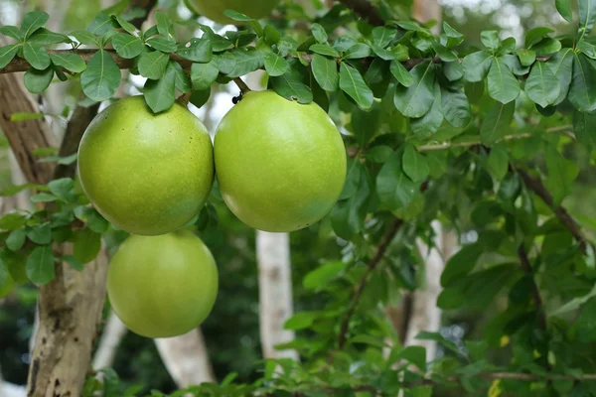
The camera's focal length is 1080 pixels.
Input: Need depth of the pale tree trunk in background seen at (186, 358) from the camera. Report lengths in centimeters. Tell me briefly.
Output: The pale tree trunk in background seen at (186, 358) is at a depth of 324.7 cm.
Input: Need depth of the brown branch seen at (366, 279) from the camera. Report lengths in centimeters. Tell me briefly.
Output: The brown branch seen at (366, 279) is at a depth of 217.3 cm.
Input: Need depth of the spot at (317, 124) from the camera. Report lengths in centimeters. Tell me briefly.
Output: The spot at (317, 124) is at a depth of 136.6 cm.
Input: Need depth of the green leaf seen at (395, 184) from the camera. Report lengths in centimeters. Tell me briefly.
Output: The green leaf seen at (395, 184) is at a depth of 157.7 cm.
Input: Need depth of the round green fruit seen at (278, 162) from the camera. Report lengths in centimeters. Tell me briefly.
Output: The round green fruit seen at (278, 162) is at a depth of 134.2 cm.
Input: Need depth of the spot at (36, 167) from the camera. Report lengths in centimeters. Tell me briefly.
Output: The spot at (36, 167) is at a depth of 184.3 cm.
